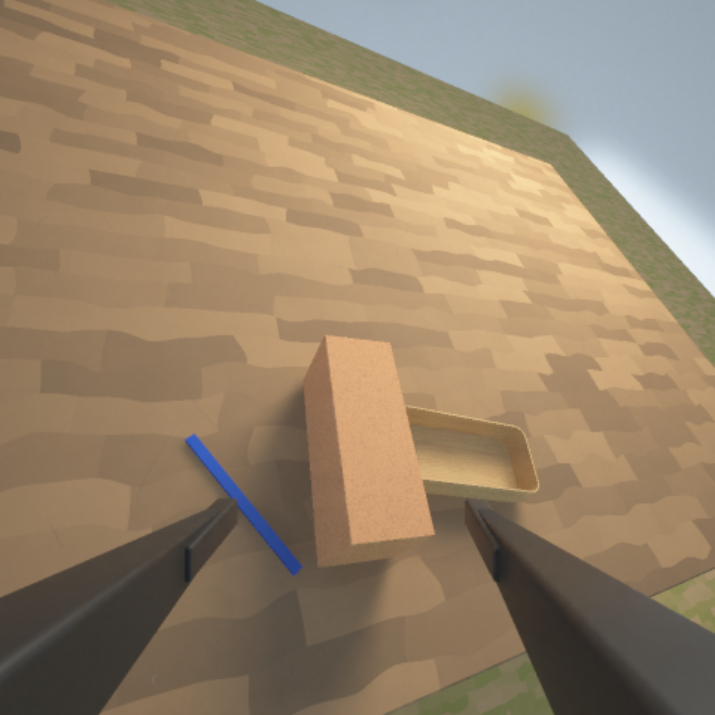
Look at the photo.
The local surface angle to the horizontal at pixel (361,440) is 0°.
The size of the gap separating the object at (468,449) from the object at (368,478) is 1.1 cm.
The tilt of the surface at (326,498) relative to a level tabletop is 90°.
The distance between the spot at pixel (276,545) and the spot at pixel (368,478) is 10.0 cm.
